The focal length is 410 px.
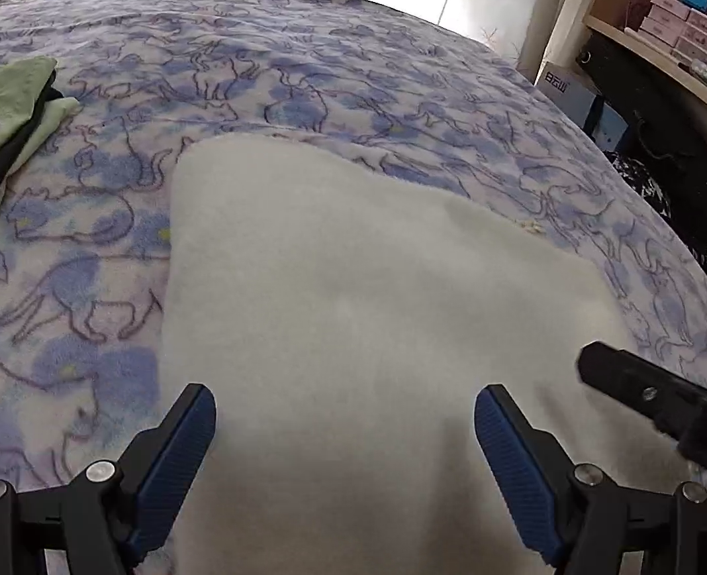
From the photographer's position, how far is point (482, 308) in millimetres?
203

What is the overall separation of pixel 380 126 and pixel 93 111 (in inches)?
12.41

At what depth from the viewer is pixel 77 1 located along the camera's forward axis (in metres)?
0.599

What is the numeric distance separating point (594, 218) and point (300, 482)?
471 millimetres

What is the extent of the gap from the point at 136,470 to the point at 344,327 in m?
0.096

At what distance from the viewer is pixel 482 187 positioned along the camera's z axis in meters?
0.405

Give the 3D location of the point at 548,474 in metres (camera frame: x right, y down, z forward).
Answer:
(0.043, 0.041, 0.075)

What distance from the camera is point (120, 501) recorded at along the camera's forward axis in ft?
0.210

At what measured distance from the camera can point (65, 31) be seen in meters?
0.466

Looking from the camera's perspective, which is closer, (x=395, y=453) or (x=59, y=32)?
(x=395, y=453)

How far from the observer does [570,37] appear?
97.7cm

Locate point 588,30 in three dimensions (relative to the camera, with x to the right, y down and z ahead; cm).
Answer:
(70.6, -75.7, 88.3)

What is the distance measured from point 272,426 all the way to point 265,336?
3.4cm

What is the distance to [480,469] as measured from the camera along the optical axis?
0.131 metres

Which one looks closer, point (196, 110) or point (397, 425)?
point (397, 425)

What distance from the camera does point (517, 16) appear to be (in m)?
0.901

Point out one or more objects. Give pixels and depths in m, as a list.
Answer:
- cream fleece garment (343, 299): 0.165 m
- purple cat-print blanket (277, 54): 0.474 m

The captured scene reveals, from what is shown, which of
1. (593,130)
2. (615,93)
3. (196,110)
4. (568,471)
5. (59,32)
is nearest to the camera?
(568,471)
